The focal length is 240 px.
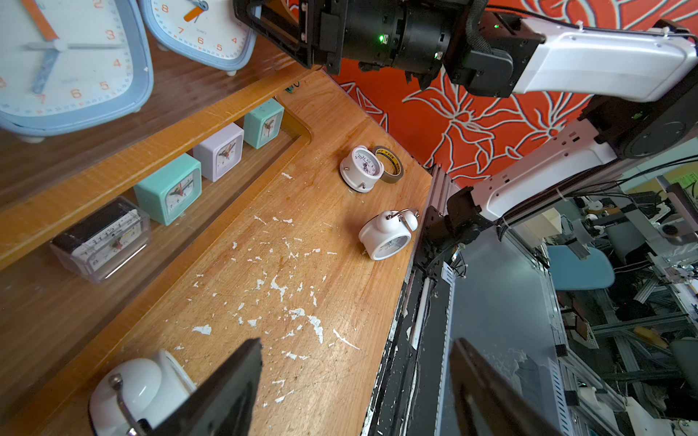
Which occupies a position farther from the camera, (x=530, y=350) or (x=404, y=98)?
(x=404, y=98)

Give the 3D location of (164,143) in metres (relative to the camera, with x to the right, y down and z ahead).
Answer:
(-0.145, -0.049, 0.187)

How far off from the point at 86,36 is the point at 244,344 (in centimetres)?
19.6

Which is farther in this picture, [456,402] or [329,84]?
[329,84]

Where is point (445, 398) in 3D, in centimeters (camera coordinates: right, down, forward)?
(15.1, 28.7, 39.9)

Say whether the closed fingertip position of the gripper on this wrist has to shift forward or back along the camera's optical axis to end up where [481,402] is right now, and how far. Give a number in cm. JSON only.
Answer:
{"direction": "back", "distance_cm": 2.7}

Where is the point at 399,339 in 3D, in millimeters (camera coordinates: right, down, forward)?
(78, 201, 409)

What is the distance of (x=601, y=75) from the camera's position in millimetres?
254

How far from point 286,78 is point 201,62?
101 mm

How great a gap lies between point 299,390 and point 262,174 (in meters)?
0.285

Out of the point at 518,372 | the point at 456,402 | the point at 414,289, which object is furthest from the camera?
the point at 518,372

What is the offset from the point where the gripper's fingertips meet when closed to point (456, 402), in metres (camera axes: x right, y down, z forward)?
(0.035, 0.011, -0.012)

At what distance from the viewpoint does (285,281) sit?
1.148 feet

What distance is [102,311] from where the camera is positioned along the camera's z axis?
236mm

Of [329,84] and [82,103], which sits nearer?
[82,103]

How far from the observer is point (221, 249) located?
325 mm

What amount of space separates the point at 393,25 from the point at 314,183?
29.5cm

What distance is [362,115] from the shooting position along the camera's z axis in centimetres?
69.9

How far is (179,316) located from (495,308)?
25.14 inches

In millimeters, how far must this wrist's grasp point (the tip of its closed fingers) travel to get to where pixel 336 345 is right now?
282

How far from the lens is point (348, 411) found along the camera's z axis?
0.313 meters

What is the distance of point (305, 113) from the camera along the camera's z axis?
56.2 centimetres

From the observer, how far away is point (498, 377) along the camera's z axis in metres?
0.070

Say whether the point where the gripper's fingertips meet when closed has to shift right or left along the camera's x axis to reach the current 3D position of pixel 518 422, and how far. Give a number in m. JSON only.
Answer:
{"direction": "right", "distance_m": 0.039}

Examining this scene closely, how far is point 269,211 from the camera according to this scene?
1.281 ft

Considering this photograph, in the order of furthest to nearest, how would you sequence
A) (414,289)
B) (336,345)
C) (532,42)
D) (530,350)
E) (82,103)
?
(530,350) → (414,289) → (336,345) → (532,42) → (82,103)

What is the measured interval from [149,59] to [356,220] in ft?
1.205
